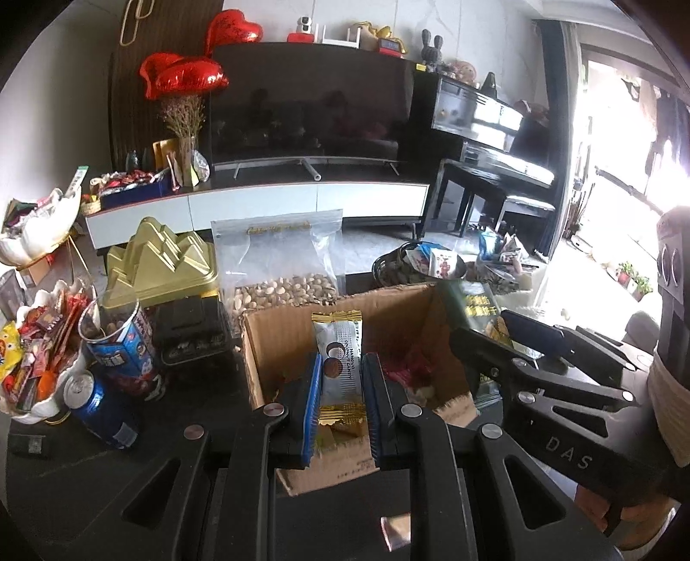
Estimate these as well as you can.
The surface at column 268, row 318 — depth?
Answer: About 250 mm.
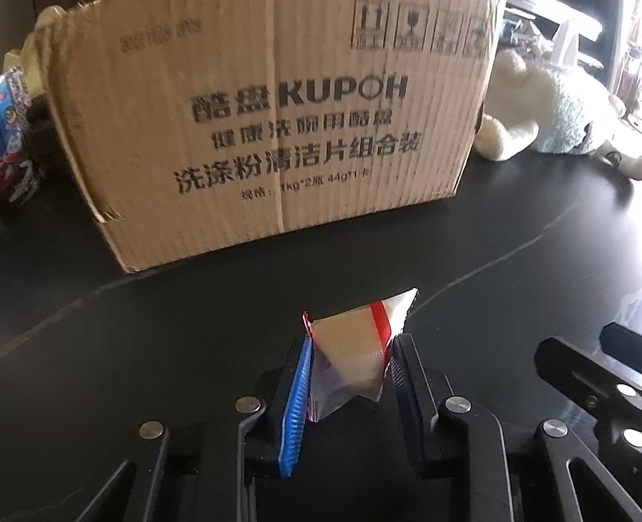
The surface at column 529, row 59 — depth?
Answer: About 263 mm.
